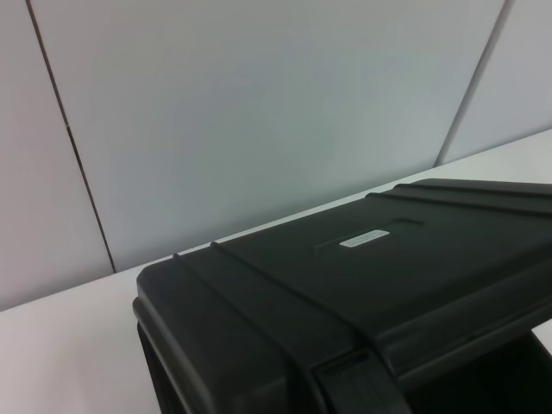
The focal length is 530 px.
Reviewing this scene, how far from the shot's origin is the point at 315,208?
1.934 ft

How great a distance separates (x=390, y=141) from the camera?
57.2 cm

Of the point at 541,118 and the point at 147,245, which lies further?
the point at 541,118

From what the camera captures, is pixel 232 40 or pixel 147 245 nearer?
pixel 232 40

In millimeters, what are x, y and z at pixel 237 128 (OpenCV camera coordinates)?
(-33, -74, 459)

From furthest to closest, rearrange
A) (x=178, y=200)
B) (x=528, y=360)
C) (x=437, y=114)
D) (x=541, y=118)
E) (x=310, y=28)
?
(x=541, y=118) → (x=437, y=114) → (x=178, y=200) → (x=310, y=28) → (x=528, y=360)

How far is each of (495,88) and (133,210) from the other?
1.332ft

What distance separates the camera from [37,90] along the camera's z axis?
35.6 cm

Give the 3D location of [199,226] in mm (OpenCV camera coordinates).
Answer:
(-76, 13, 535)

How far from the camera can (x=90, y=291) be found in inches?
19.86

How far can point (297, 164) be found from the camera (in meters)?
0.530

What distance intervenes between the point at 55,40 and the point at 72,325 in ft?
0.846

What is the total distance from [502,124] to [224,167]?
364 millimetres

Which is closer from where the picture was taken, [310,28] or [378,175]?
[310,28]

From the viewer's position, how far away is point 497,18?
1.661ft

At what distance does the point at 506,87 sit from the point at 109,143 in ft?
1.423

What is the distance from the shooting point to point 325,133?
51.4 centimetres

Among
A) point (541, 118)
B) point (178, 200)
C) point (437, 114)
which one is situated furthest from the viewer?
point (541, 118)

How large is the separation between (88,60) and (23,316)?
257 millimetres

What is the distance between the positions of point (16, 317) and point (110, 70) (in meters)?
0.257

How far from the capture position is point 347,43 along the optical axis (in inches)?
17.56

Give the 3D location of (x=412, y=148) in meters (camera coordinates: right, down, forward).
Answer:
(0.156, -0.073, 0.600)

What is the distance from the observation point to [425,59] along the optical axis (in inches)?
19.79
